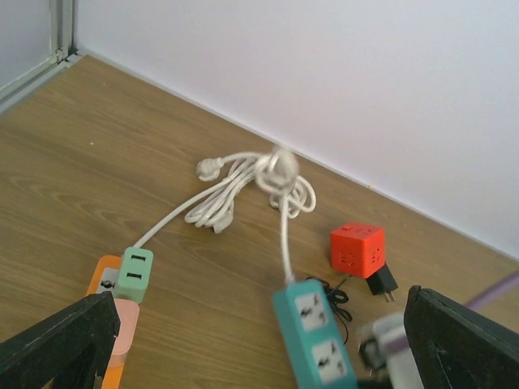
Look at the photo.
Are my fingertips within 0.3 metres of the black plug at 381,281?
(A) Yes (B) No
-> (B) No
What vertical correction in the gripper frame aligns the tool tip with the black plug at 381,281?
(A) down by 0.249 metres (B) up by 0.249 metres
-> (A) down by 0.249 metres
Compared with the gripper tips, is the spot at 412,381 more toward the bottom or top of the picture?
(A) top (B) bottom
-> (B) bottom
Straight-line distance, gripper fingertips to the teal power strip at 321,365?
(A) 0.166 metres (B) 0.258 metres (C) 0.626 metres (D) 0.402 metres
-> (B) 0.258 metres
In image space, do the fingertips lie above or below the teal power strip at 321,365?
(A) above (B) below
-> (A) above
